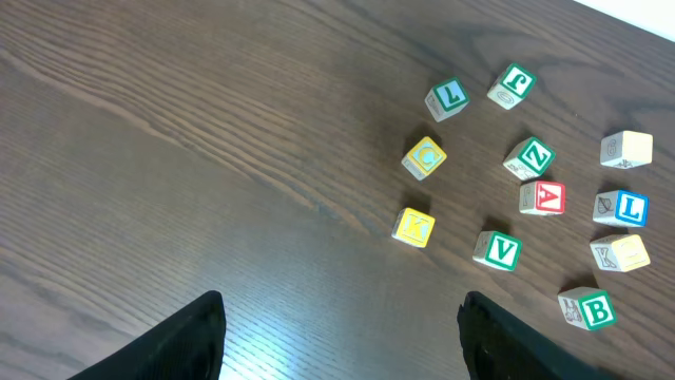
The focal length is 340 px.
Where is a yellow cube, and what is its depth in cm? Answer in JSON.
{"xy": [619, 252], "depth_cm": 32.6}
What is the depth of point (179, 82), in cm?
37.6
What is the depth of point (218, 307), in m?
0.09
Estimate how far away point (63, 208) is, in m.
0.35
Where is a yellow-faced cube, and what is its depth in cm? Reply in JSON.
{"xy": [425, 157], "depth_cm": 33.7}
